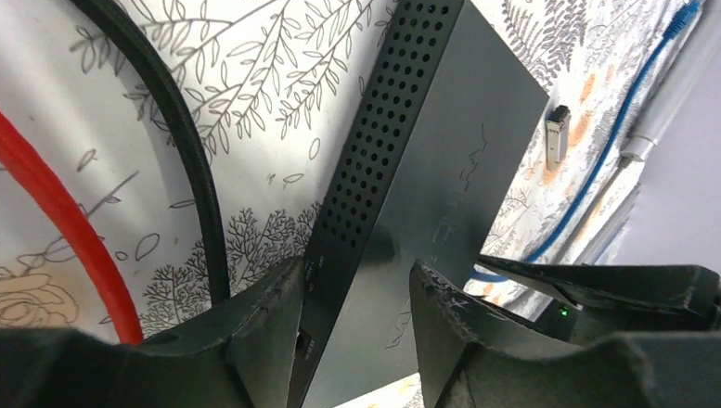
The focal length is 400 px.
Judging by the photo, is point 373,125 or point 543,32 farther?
point 543,32

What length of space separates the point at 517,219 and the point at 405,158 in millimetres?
207

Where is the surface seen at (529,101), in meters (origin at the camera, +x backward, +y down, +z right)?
(-0.181, -0.046, 0.076)

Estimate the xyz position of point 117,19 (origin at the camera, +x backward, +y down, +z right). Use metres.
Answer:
(-0.080, -0.037, -0.049)

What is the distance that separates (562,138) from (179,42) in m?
0.262

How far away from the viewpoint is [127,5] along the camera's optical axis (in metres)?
0.085

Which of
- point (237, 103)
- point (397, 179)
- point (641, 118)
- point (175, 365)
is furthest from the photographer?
point (641, 118)

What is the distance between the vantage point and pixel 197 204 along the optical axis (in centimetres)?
10.7

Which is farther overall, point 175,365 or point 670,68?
point 670,68

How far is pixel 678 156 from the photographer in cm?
61.1

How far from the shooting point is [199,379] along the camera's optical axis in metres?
0.055

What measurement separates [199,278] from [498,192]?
0.462 feet

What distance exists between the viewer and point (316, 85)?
12.7cm

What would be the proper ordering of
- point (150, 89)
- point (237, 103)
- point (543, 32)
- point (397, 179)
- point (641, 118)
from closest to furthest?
1. point (150, 89)
2. point (237, 103)
3. point (397, 179)
4. point (543, 32)
5. point (641, 118)

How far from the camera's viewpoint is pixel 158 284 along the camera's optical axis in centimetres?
11.4

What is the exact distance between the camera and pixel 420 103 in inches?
5.08

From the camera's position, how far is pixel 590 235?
1.791 ft

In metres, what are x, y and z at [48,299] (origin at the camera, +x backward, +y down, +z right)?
(-0.095, 0.023, -0.076)

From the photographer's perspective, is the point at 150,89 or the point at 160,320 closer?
the point at 150,89

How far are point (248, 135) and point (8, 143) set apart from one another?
5.5 centimetres

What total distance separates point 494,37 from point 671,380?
135 millimetres

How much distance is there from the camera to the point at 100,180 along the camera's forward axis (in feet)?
0.306

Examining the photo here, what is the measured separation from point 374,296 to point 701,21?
52.8 centimetres
